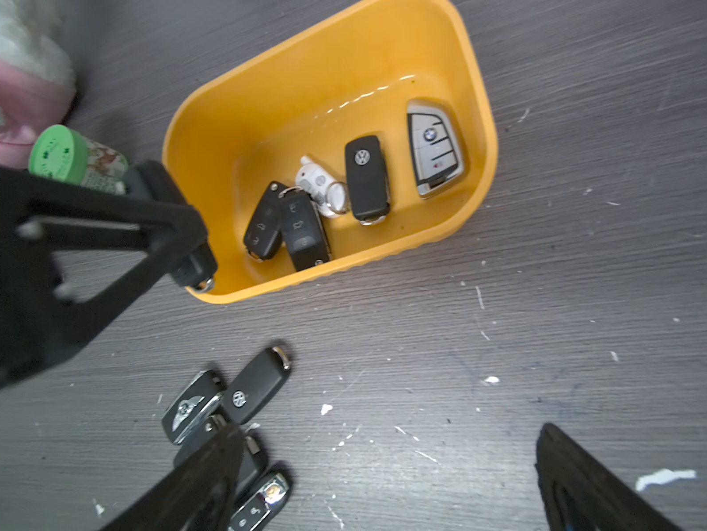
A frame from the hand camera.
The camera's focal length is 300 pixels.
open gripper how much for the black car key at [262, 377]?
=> Just about 3.4 cm.
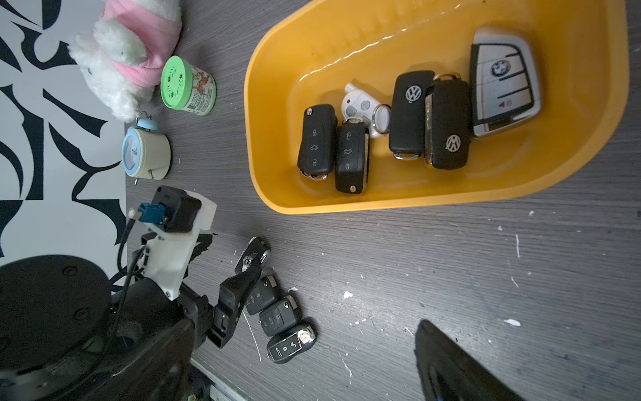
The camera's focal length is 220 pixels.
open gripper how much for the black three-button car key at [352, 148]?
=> Just about 3.2 cm.
